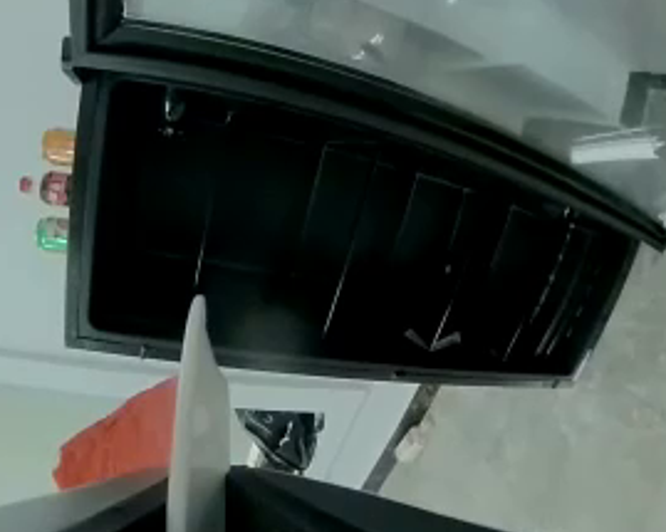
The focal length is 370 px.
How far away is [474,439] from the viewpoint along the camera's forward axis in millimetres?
974

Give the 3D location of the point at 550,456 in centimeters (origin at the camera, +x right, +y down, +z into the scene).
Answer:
(51.3, 41.2, 78.0)

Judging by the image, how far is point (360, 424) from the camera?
1.086 metres

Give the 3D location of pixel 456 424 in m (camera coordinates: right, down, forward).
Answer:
(0.365, 0.437, 1.033)

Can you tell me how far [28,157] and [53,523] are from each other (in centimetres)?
65.8

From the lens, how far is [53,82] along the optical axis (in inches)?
17.47

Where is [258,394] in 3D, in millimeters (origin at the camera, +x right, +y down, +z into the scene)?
(-183, 335, 924)

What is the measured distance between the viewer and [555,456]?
77.0 centimetres

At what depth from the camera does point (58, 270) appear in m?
0.579

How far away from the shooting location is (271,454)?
1085 millimetres

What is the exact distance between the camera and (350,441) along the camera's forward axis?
1113 mm

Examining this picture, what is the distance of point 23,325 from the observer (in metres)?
0.596

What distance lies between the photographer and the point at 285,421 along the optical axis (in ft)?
3.388

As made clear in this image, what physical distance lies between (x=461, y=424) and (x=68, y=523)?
3.681ft
